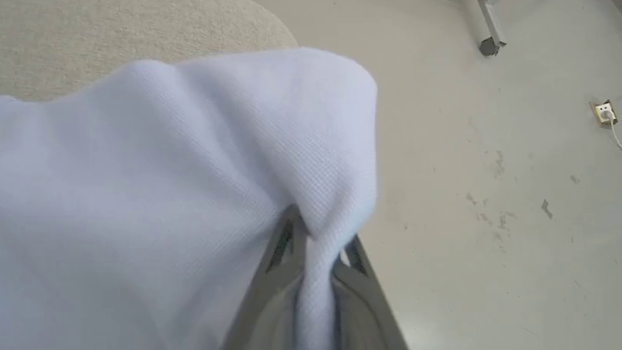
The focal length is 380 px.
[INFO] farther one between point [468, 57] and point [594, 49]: point [594, 49]
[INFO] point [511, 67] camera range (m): 1.30
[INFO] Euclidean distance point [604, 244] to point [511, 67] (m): 0.64
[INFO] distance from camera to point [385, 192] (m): 0.84
